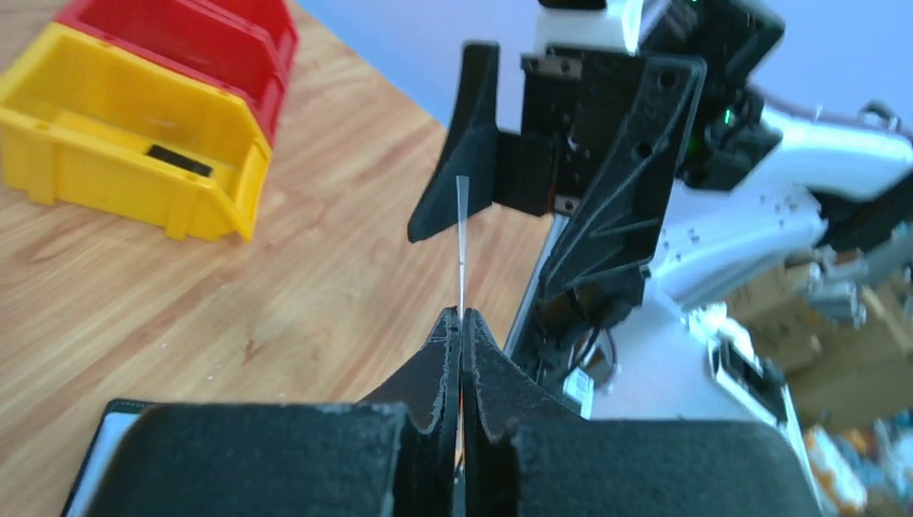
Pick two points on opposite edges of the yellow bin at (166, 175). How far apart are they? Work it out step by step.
Actual size ≈ 12.9 cm
Edges: (111, 213), (151, 64)
Size in the image = √((151 - 111)² + (213 - 64)²) = 154 px
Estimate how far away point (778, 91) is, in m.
0.63
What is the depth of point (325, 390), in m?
0.39
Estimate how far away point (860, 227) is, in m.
0.46
